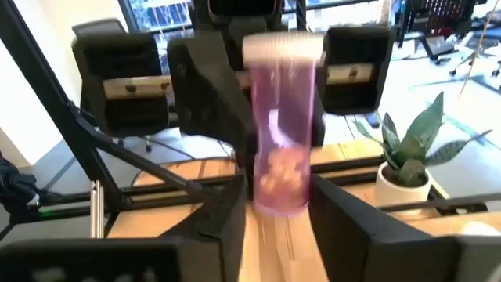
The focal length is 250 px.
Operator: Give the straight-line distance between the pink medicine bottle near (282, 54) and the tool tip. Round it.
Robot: 5 cm
